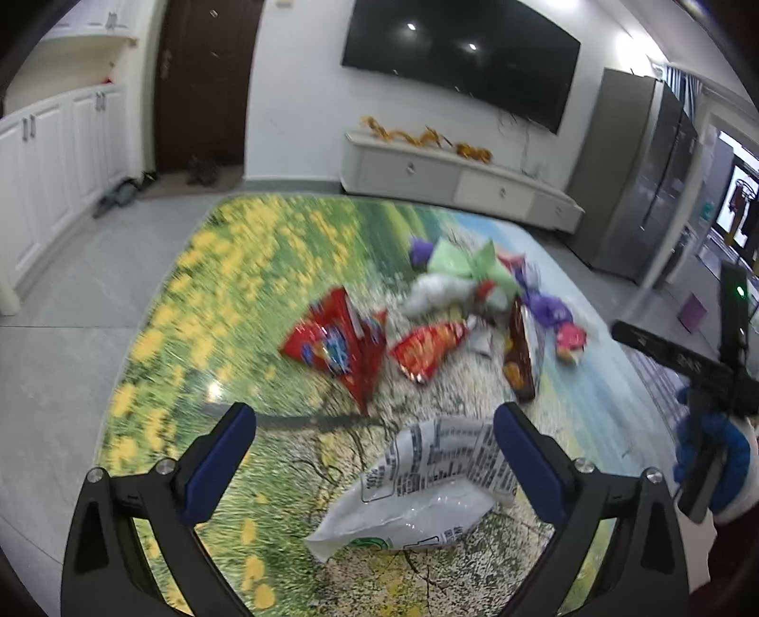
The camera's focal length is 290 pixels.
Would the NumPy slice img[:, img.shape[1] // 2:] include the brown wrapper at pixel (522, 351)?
Yes.
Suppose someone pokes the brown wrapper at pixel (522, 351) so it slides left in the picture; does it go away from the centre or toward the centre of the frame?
Toward the centre.
